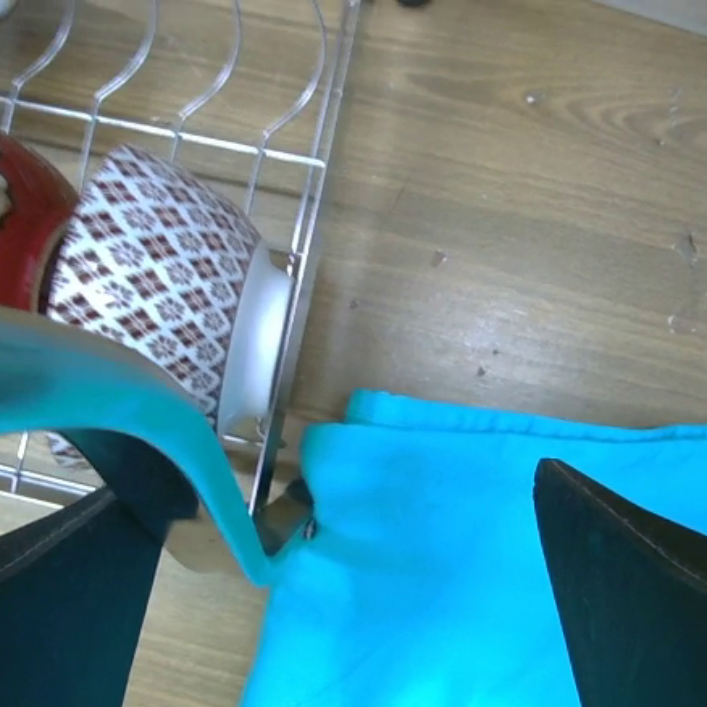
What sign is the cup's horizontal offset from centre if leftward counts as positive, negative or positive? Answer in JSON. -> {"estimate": "positive"}
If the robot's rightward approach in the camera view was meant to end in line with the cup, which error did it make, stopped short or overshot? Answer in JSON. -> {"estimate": "overshot"}
